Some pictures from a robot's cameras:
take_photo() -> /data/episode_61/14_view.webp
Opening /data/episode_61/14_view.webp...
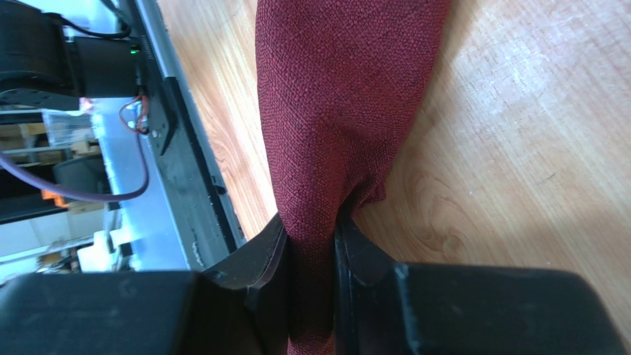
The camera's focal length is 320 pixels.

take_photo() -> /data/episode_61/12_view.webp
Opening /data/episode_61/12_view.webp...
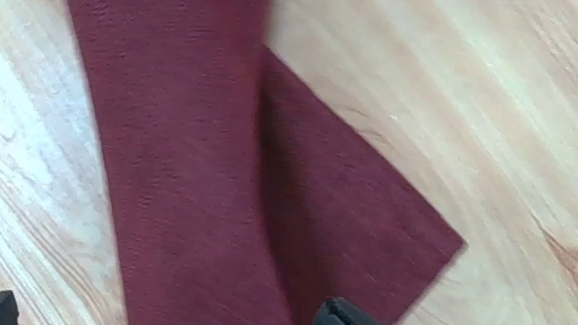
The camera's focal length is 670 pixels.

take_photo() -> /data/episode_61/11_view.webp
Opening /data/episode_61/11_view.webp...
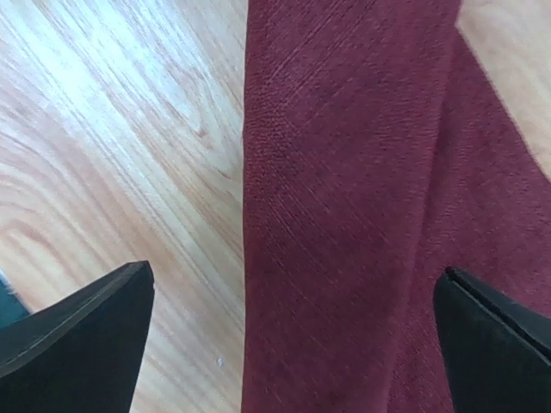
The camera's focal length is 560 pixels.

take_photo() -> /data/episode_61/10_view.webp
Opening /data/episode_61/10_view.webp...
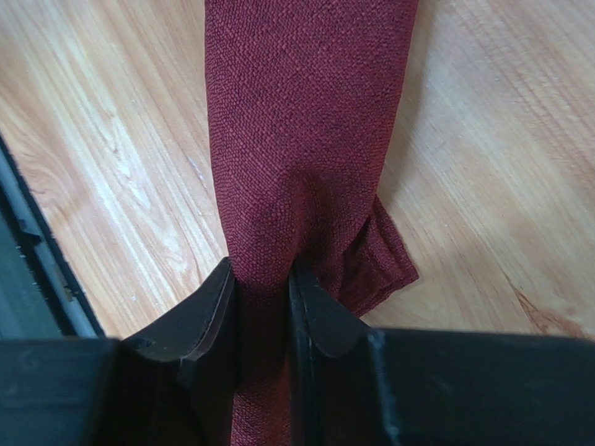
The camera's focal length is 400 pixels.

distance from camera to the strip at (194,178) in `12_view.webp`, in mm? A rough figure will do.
183
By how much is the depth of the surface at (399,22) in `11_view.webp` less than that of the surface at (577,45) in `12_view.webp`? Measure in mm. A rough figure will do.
51
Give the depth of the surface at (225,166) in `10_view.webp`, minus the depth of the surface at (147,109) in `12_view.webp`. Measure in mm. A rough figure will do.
-65
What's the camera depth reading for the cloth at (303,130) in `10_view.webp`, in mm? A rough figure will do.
115
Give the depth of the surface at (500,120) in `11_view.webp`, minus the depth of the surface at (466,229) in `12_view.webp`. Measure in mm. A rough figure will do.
-35
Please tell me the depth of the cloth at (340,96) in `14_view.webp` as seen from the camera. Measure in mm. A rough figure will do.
103
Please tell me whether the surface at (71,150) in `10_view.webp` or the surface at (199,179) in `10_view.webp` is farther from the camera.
surface at (71,150) in `10_view.webp`
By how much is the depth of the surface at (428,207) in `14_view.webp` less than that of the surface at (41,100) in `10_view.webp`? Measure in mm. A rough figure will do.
93
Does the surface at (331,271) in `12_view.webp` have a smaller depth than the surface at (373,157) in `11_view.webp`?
No.
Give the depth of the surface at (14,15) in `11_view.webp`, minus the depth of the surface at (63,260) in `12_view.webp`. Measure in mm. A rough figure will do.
-43
